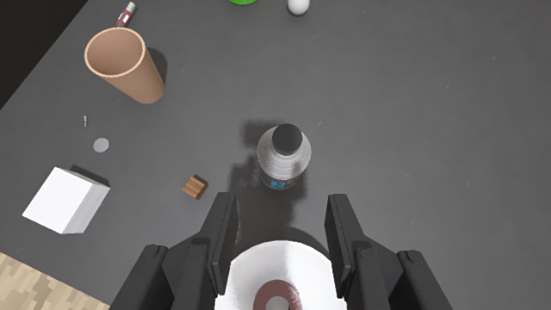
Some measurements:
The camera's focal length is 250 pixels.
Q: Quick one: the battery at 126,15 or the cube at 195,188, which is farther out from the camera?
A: battery
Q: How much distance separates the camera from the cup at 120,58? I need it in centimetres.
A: 37.5
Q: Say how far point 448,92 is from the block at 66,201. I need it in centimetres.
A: 61.2
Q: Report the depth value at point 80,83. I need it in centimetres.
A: 41.9
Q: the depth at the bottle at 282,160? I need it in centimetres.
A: 26.4
